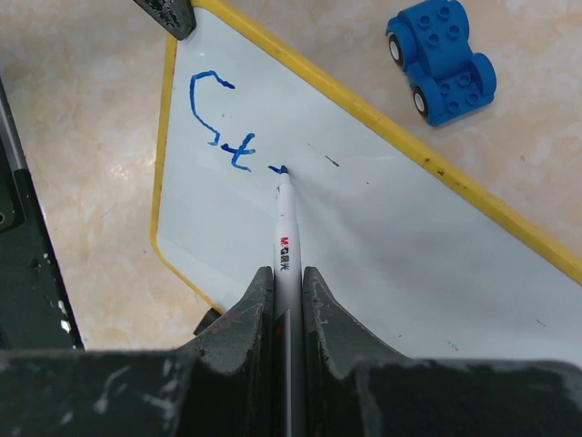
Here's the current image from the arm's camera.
Pick the farther one: the point at (181, 332) or the point at (381, 120).
1. the point at (181, 332) 2. the point at (381, 120)
1
Could you check which is nearer to the camera, the point at (385, 79) or the point at (265, 322)?
1. the point at (385, 79) 2. the point at (265, 322)
2
distance from the point at (265, 322) to the point at (155, 259)?
1. 27.0 cm 2. 15.7 cm
1
